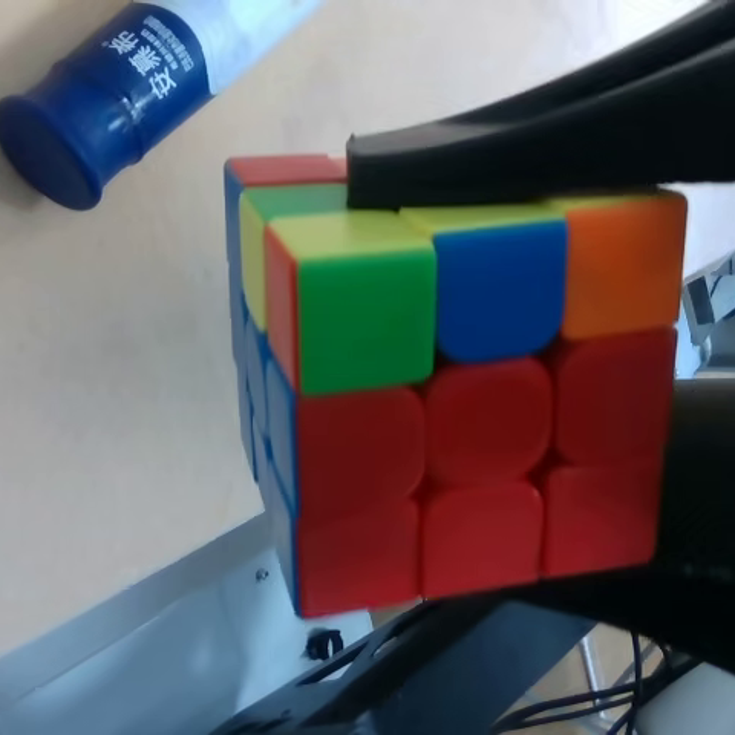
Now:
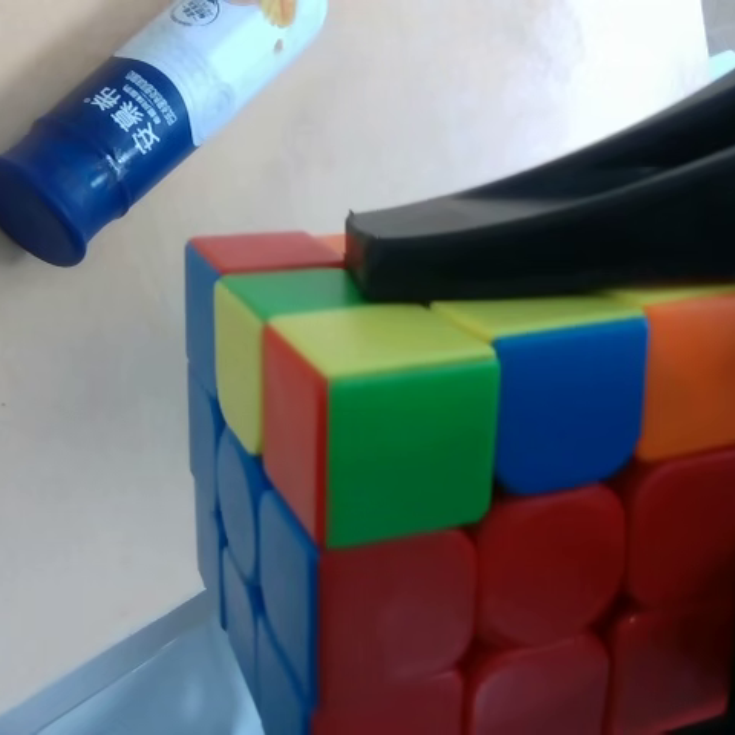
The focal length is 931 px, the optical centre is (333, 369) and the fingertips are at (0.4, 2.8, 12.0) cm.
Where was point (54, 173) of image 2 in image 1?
[71, 114]
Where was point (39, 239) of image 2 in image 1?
[54, 181]
